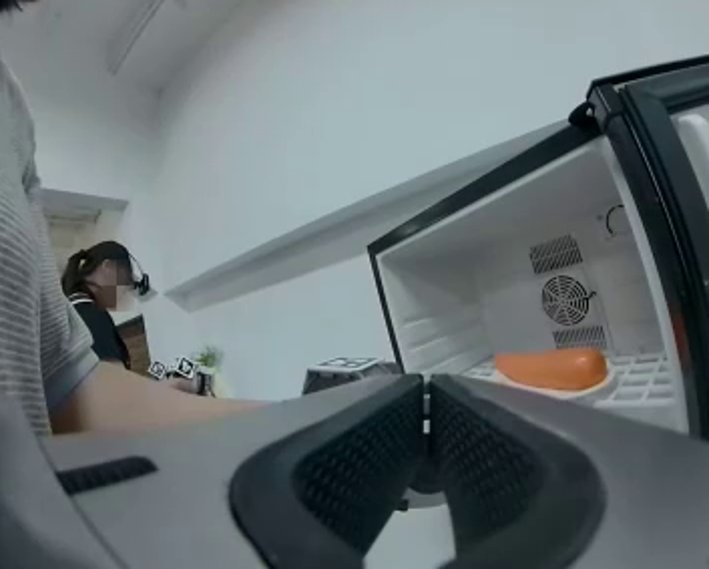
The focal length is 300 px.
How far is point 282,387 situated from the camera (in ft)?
5.016

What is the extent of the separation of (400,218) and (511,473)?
3.461 feet

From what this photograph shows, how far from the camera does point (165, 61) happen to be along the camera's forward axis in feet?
6.031

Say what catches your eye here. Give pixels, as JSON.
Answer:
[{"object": "plate", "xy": [571, 397]}]

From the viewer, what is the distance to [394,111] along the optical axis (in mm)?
930

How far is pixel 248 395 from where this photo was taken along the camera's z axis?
5.612ft

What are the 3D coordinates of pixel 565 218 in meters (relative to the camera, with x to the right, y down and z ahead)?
(0.319, -0.094, 0.383)

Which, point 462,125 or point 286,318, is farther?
point 286,318

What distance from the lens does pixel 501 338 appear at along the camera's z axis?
546 millimetres

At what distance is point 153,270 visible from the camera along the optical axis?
6.686ft

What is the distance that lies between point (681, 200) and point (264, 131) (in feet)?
4.950

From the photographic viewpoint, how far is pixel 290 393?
4.924ft

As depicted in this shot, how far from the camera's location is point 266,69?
131.5 centimetres

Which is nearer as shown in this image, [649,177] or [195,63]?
[649,177]

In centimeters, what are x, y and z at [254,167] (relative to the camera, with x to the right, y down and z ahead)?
(-48.4, -52.5, 135.9)

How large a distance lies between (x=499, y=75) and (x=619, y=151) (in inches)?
33.26

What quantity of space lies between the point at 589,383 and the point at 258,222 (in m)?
1.338

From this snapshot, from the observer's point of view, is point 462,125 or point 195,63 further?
point 195,63
